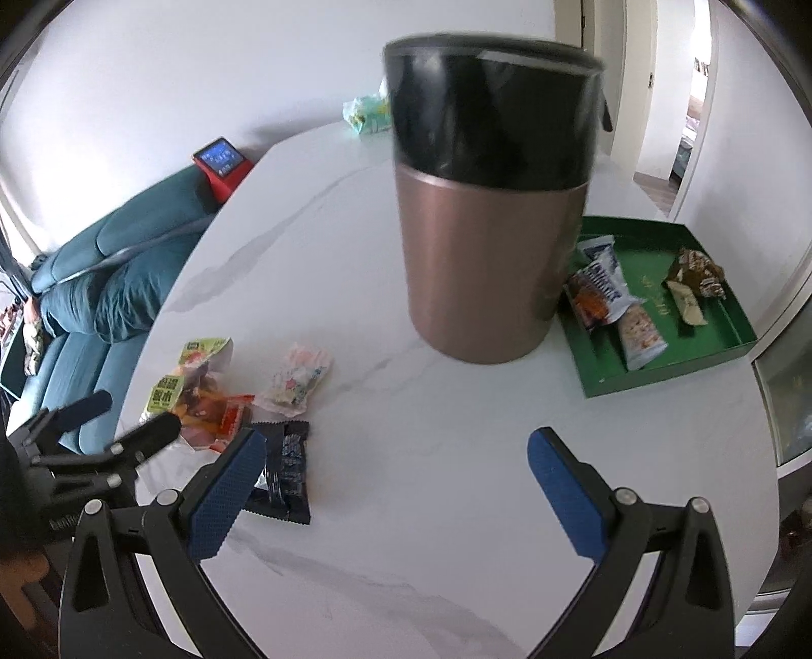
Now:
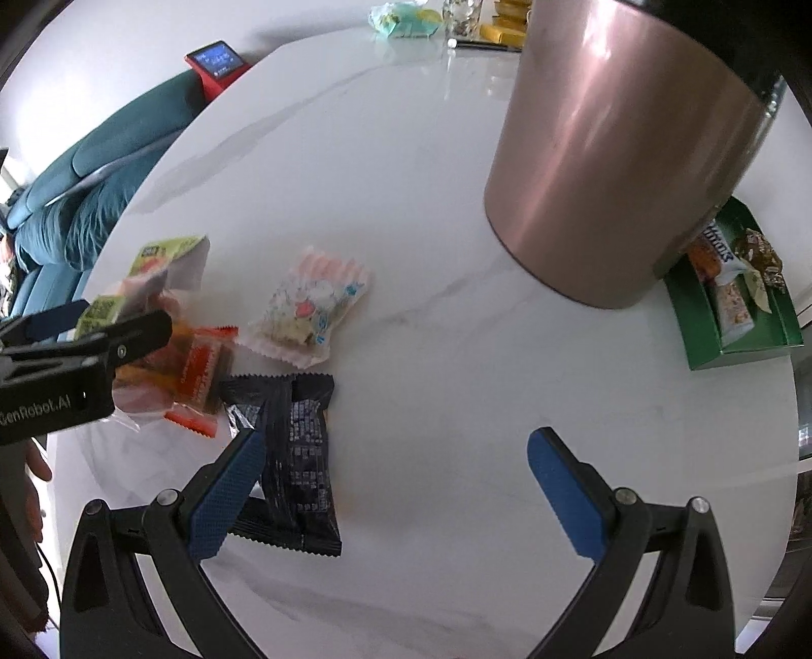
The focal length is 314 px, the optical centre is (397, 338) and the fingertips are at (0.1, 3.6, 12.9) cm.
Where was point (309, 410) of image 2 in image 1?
[293, 439]
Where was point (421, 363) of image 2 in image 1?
[359, 411]
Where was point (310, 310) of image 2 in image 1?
[294, 385]
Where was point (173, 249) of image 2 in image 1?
[209, 346]
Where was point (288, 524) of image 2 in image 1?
[279, 504]
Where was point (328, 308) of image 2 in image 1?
[304, 383]
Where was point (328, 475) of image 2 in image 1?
[305, 476]
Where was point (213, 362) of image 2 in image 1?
[240, 416]
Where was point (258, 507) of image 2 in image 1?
[260, 494]
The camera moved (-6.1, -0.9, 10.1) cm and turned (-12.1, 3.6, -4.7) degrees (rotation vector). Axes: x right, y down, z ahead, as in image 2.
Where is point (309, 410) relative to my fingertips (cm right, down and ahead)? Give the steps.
Match in image 1: (293, 439)
Lens distortion: too large to triangulate
Estimated depth ≈ 13.1 cm
Right of the camera ≈ -3.9 cm
Down from the camera ≈ 3.1 cm
Offset = (right, down, depth) - fingertips = (-3.9, 3.1, 13.1) - (0.1, 3.6, 12.9) = (-4.0, -0.5, 0.2) cm
Would closing now pinch that exact spot? maybe
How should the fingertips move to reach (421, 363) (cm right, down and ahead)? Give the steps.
Match in image 1: (359, 411)
Lens distortion: small
Without the rotation = (359, 411) rotated by (12.1, -3.6, 4.7) degrees = (337, 340)
Shift in x = 337 - 421 = -84 px
Pixels from centre = 337 - 397 = -60 px
Depth = (focal length · move right - pixels from centre · move ahead) / shift = (314 · (-6.1) - (-60) · 10.1) / (-84) = (-1915.4 - (-606)) / (-84) = -1309.4 / (-84) = 15.6 cm
Right of the camera = (x - centre x) · depth / focal length = (421 - 397) · 15.6 / 314 = 1.2 cm
Down from the camera = (y - centre y) · depth / focal length = (363 - 338) · 15.6 / 314 = 1.2 cm
Offset = (right, down, depth) - fingertips = (1.2, 1.2, 15.6) - (0.1, 3.6, 12.9) = (1.1, -2.4, 2.7) cm
Would closing now pinch that exact spot? no
